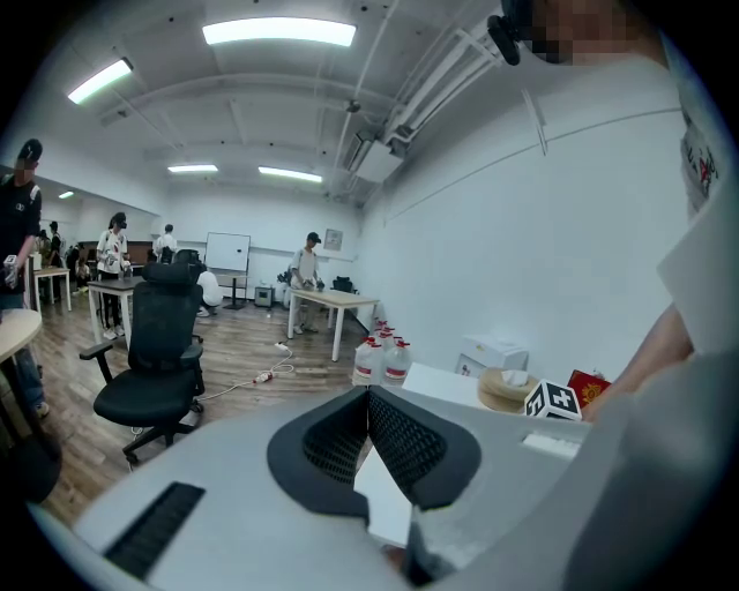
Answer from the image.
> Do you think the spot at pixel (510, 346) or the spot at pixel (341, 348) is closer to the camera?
the spot at pixel (510, 346)
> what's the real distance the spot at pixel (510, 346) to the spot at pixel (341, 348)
7.3ft
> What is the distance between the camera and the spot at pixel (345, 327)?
11.8ft
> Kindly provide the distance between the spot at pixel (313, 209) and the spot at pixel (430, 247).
12.3ft
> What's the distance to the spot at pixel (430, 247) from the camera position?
6.0ft
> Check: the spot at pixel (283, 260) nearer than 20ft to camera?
yes
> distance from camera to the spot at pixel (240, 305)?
12.1ft
